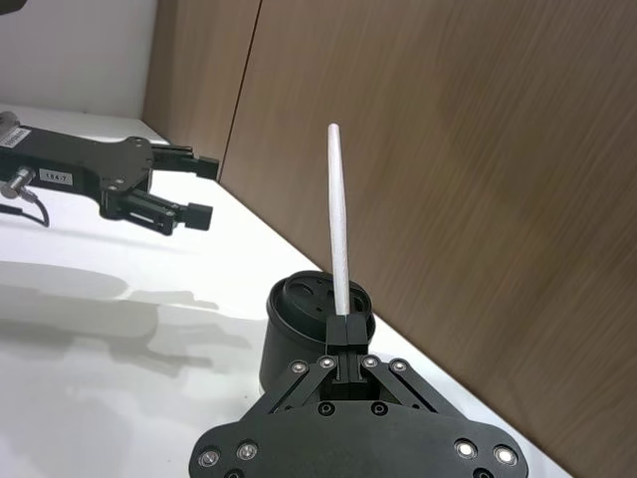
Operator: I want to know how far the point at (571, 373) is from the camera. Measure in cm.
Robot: 36.9 centimeters
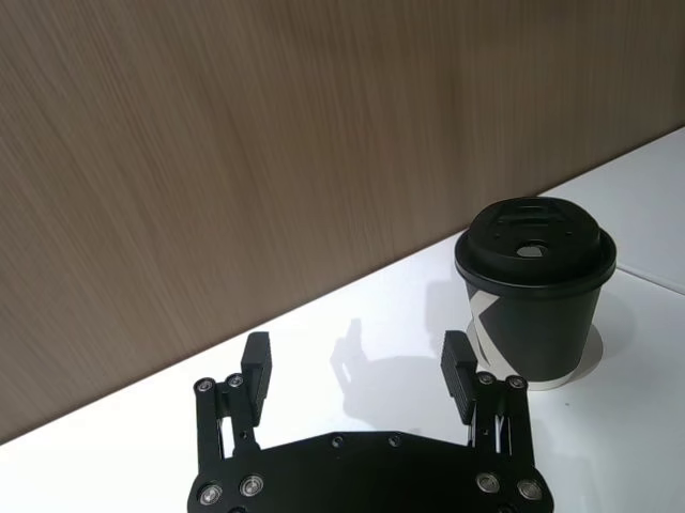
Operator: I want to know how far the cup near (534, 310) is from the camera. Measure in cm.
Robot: 23.0 centimeters
